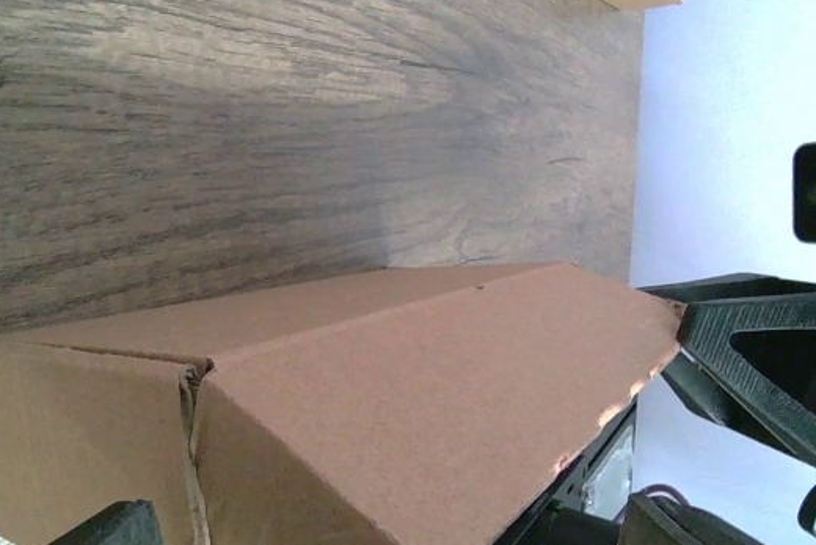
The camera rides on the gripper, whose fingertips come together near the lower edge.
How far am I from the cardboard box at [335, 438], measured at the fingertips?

1.7 cm

